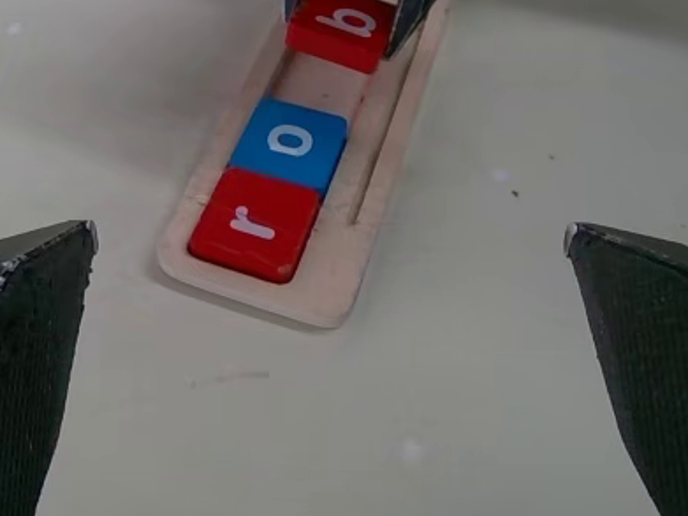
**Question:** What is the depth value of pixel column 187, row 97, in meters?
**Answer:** roughly 0.221 m

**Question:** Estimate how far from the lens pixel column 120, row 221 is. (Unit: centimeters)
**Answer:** roughly 19.4 cm

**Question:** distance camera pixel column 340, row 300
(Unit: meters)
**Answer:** roughly 0.191 m

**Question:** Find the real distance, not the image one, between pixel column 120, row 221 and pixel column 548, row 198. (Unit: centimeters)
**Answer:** roughly 12.9 cm

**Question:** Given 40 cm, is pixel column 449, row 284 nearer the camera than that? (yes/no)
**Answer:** yes

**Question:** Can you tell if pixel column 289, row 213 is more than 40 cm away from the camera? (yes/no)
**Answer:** no

